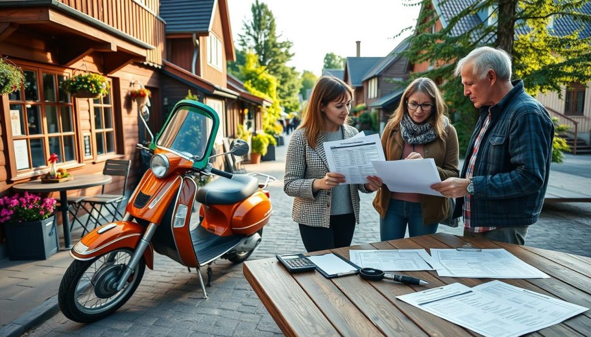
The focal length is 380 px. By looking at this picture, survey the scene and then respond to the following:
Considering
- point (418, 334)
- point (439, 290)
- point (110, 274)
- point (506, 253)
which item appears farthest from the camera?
point (110, 274)

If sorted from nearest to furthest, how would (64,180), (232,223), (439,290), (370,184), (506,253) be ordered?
(439,290), (506,253), (370,184), (232,223), (64,180)

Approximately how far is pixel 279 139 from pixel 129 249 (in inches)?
800

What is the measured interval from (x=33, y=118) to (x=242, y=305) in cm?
412

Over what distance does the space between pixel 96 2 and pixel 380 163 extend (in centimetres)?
630

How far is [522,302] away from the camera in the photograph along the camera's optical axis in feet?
4.67

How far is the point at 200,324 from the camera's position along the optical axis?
3068mm

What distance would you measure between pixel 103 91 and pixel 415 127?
5.14 meters

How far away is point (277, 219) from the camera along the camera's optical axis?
21.7 ft

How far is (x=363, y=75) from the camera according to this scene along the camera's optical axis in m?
39.8

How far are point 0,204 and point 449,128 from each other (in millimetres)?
4845

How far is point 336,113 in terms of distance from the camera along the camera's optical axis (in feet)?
8.09

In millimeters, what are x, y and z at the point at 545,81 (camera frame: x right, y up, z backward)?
(4600, 1602, -7016)

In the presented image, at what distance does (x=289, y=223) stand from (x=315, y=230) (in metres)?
3.77

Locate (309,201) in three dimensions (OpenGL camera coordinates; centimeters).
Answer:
(9, -22, -256)

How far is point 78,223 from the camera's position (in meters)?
5.86

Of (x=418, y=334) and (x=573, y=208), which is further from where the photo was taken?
(x=573, y=208)

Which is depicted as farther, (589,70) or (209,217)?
(589,70)

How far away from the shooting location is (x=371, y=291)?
157cm

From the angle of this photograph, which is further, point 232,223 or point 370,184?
point 232,223

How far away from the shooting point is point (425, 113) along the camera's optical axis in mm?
2602

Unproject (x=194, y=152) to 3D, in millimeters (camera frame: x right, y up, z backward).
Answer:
(-867, 134, -3285)

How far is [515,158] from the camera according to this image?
6.17 feet
